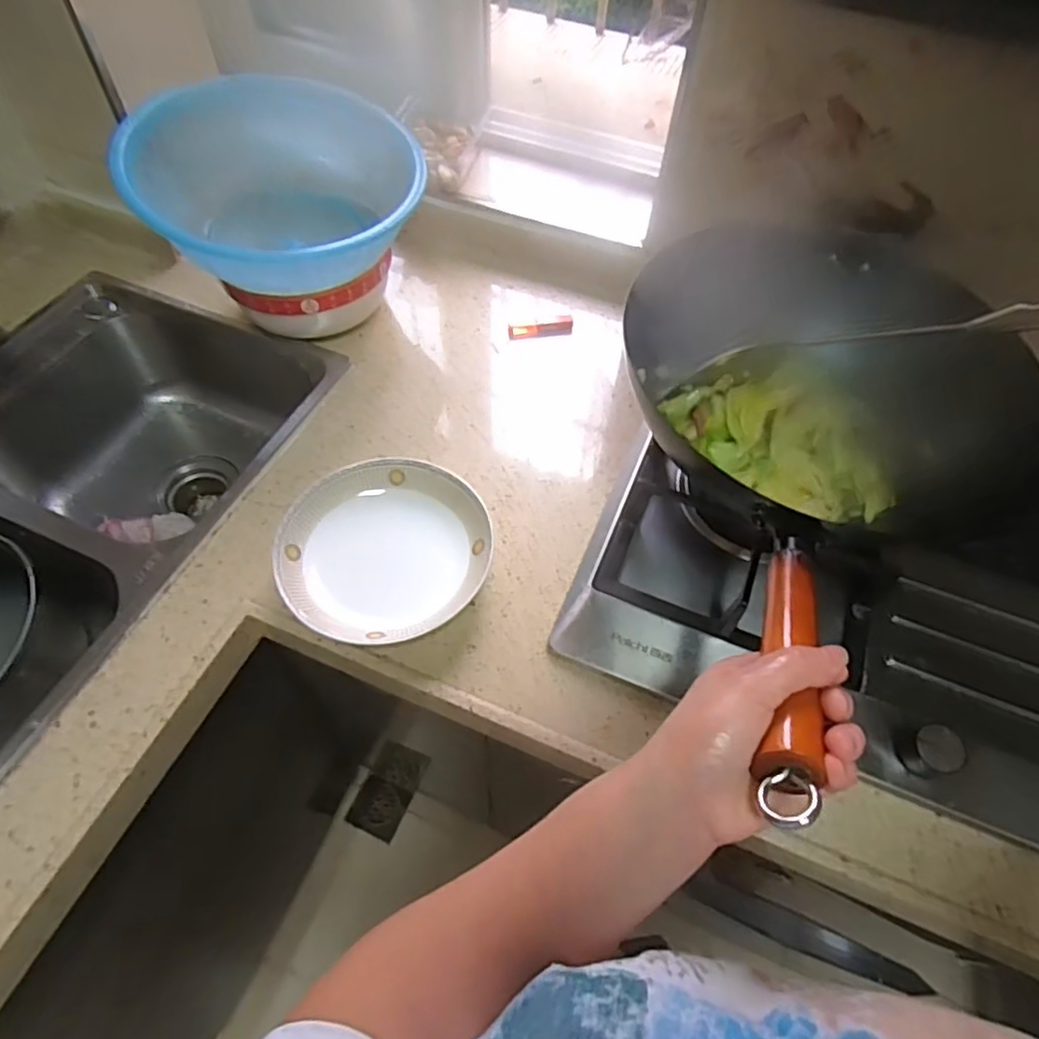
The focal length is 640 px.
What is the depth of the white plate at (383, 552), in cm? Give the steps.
Endpoints: (272, 552), (493, 552)
Actual size: about 19.9 cm
Size in pixels = 493 - 272 = 221 px
Depth = focal length * actual size / size in pixels = 640 * 19.9 / 221 = 57.6 cm
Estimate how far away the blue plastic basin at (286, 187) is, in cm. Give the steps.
Endpoints: (111, 181), (426, 181)
Actual size: about 35.1 cm
Size in pixels = 426 - 111 = 315 px
Depth = focal length * actual size / size in pixels = 640 * 35.1 / 315 = 71.3 cm
